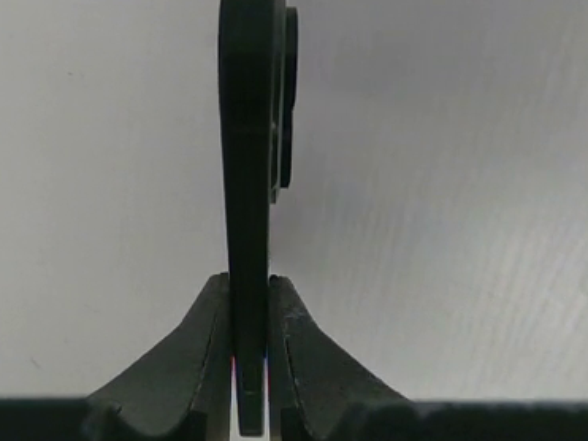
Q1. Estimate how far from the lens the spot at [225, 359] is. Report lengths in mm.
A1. 102 millimeters, roughly.

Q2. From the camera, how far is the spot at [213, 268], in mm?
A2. 248 millimeters.

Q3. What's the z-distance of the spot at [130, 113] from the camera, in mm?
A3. Roughly 234 millimeters.

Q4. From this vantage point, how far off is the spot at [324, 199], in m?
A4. The depth is 0.219 meters.

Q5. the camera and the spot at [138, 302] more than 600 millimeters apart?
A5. no

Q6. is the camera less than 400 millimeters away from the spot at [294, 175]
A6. yes

